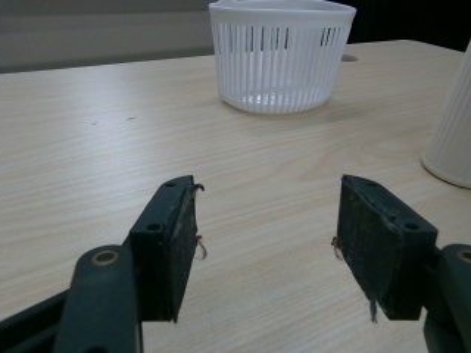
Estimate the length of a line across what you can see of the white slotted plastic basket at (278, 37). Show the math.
Real size: about 12.2 cm
Edges: (215, 56), (340, 56)
Size in pixels = 340 - 215 = 125 px
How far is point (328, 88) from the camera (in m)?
0.33
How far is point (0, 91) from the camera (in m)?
0.36
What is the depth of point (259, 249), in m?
0.18
